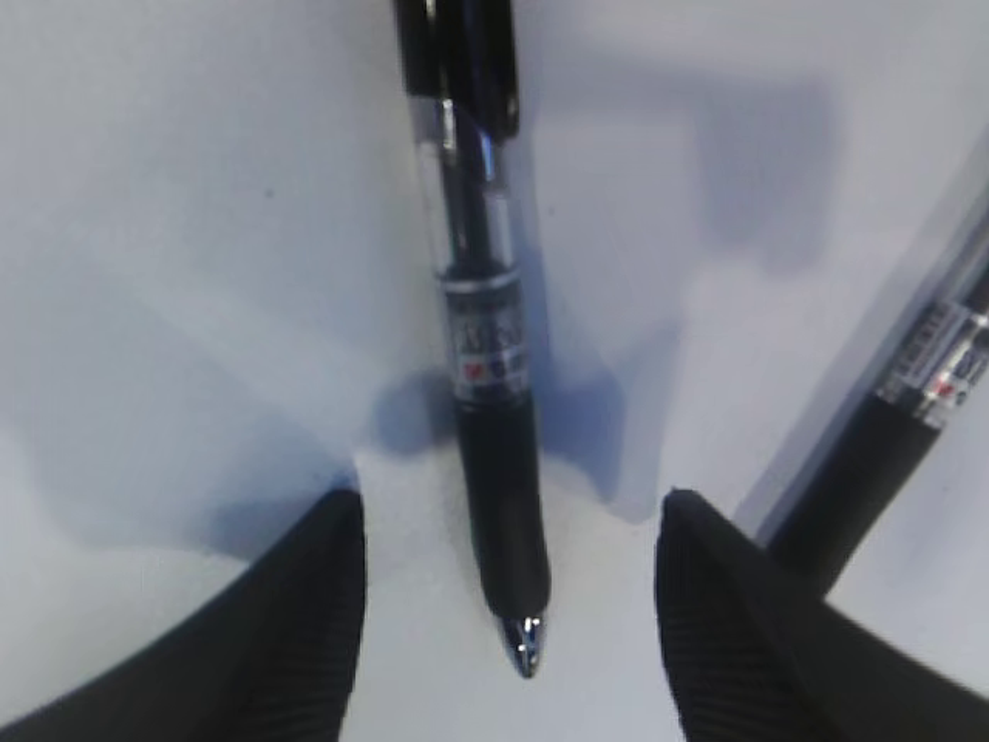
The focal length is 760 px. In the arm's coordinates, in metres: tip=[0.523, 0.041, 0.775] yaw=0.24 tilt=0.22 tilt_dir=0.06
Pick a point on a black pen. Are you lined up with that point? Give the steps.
Black pen: at (938, 362)
Where the gripper would land: (509, 546)
Gap right in the picture ≈ 0.070 m
Gap up in the picture ≈ 0.025 m
Picture right, in the arm's axes = (cos(yaw), sin(yaw)) = (cos(0.24), sin(0.24)) = (0.971, 0.238)
Picture up, in the arm's axes = (-sin(yaw), cos(yaw)) = (-0.238, 0.971)
Move = gap right × picture right + gap up × picture up = 0.070 × (0.971, 0.238) + 0.025 × (-0.238, 0.971) = (0.062, 0.041) m
Target = tip + move = (0.523, 0.041) + (0.062, 0.041) = (0.585, 0.082) m
Length of the move = √(0.062² + 0.041²) = 0.074 m
Lined up (within 0.02 m)? 0.074 ≥ 0.02, so no
